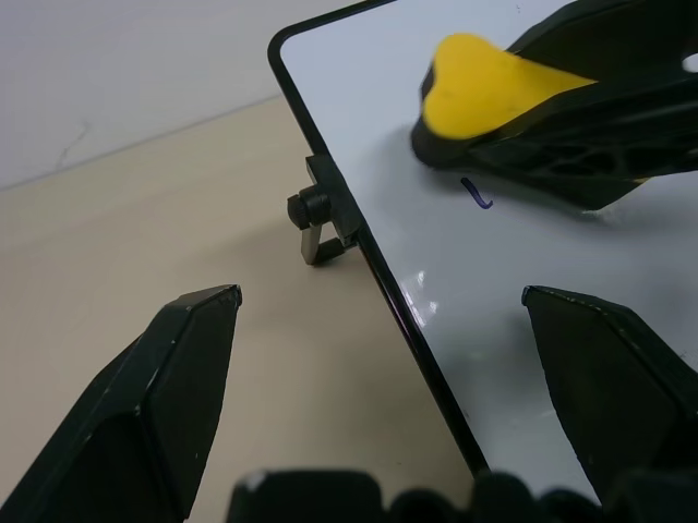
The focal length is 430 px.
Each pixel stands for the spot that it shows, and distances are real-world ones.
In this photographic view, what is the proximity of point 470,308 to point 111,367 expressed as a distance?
3.66 inches

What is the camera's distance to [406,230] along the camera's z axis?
0.439 ft

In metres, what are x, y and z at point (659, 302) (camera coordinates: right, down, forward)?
(0.093, 0.011, 0.126)

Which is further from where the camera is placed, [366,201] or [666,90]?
[366,201]

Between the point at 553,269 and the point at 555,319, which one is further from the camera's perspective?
the point at 553,269

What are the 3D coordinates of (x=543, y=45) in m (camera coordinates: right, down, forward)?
(0.054, -0.061, 0.117)

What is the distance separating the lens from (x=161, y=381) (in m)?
0.063

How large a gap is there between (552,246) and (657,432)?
0.078m

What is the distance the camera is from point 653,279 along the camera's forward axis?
12.9cm

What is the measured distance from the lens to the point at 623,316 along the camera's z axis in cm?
7.6

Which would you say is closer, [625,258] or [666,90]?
[666,90]

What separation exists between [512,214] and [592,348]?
0.066 meters

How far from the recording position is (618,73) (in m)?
0.118

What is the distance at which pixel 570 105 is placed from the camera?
0.101 m

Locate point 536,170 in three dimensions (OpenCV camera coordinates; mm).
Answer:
(52, -26, 118)

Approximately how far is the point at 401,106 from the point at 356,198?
0.131ft

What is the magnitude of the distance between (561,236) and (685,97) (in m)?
0.052

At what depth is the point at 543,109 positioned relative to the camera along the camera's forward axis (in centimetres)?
10.7

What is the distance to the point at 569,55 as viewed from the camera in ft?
0.384

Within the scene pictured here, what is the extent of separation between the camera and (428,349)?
0.120 metres

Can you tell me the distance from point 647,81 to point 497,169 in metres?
0.039
